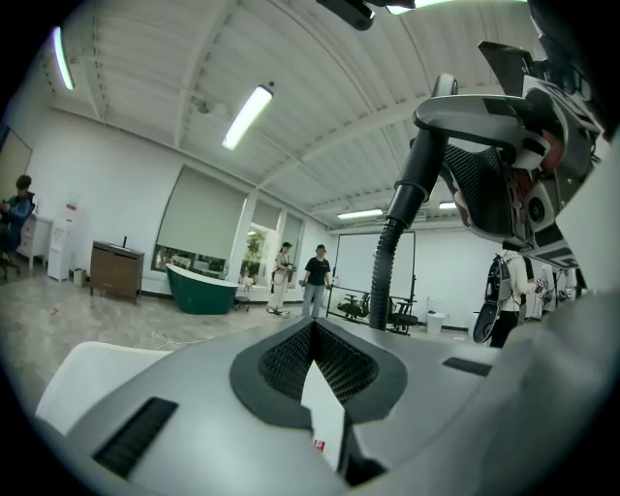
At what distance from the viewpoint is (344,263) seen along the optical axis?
226.9cm

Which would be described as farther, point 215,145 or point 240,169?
point 240,169

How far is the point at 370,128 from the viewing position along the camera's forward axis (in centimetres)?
134.0

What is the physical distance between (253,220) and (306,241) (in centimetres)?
172.4

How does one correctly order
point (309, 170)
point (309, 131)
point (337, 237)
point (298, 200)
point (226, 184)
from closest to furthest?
point (309, 131) → point (309, 170) → point (226, 184) → point (298, 200) → point (337, 237)

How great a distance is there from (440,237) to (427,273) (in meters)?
0.997

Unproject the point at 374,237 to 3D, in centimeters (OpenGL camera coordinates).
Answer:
(91.0, 12.6, -204.6)

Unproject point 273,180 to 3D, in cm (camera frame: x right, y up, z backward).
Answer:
(-88.1, 149.7, -309.6)

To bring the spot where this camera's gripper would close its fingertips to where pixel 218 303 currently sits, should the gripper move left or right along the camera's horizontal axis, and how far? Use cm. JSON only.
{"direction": "left", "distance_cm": 152.5}

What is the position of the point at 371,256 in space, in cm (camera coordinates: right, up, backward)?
(85.1, -14.3, -201.4)

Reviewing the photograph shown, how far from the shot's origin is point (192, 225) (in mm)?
2388

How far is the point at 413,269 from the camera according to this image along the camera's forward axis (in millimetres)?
1610

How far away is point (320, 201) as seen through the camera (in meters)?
3.839

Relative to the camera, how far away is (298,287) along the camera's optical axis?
4204 millimetres

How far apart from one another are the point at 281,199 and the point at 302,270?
7.095ft

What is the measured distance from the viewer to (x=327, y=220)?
15.356 ft

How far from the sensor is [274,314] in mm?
2856

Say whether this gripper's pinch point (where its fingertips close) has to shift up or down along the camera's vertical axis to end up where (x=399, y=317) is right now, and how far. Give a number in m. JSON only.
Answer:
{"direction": "down", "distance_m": 1.115}

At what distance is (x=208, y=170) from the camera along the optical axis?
2.426 metres

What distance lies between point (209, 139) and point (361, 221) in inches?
165.96

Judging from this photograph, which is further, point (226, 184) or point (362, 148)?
point (226, 184)

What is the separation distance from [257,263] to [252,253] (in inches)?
11.17

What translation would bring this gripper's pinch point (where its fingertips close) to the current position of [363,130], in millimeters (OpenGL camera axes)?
(593, 1417, -1283)

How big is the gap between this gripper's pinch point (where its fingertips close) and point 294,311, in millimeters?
3645

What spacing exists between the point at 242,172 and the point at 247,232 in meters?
1.323

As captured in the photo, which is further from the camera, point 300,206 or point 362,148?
point 300,206

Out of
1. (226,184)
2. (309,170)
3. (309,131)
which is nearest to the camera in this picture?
(309,131)
